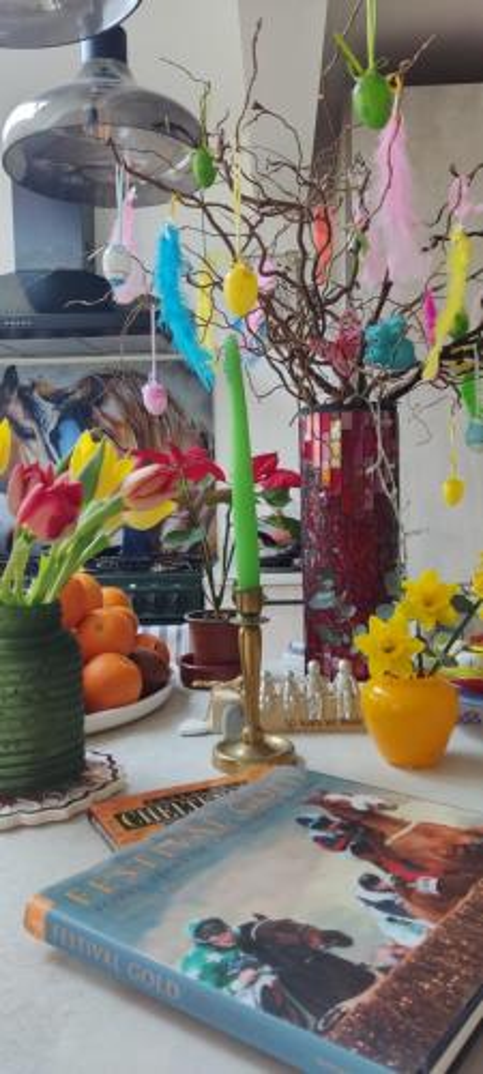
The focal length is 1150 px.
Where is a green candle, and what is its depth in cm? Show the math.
Pixel: (241, 475)
Edges: (232, 336), (250, 587)
Span in the image = sqrt((250 - 232)**2 + (587 - 336)**2) = 252 px
Physical span ~ 19.3 cm
Distance = focal length * physical span / span in the image = 1150 * 19.3 / 252 = 88.1 cm
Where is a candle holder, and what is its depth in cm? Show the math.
Pixel: (252, 666)
Edges: (250, 589), (252, 765)
Span in the image = sqrt((252 - 250)**2 + (765 - 589)**2) = 176 px
Physical span ~ 14.0 cm
Distance = focal length * physical span / span in the image = 1150 * 14.0 / 176 = 91.5 cm
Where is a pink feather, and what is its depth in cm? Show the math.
Pixel: (393, 211)
Edges: (393, 110), (396, 282)
Span in the image = sqrt((396 - 393)**2 + (282 - 110)**2) = 172 px
Physical span ~ 15.1 cm
Distance = focal length * physical span / span in the image = 1150 * 15.1 / 172 = 101.0 cm
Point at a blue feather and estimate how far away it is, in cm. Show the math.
Pixel: (179, 306)
Edges: (166, 224), (207, 387)
Span in the image = sqrt((207 - 166)**2 + (387 - 224)**2) = 168 px
Physical span ~ 17.3 cm
Distance = focal length * physical span / span in the image = 1150 * 17.3 / 168 = 118.4 cm
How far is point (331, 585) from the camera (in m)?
1.092
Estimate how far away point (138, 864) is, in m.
0.726
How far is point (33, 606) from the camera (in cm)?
85.9
